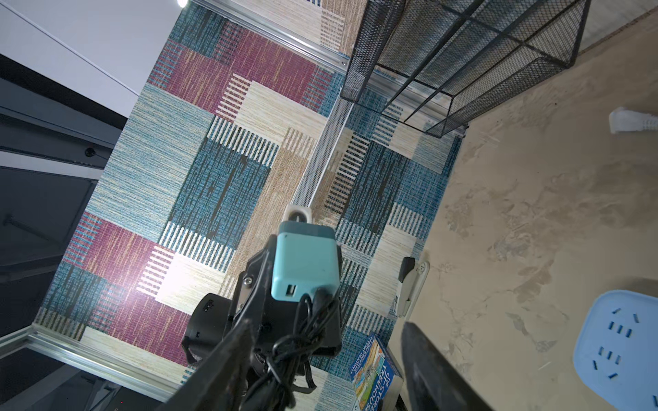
Can you estimate how wide the square blue power strip at pixel <307, 251> actually is? Answer: 1.5 in
In this picture, how far from the camera is the square blue power strip at pixel <307, 251>? Answer: 5.5 in
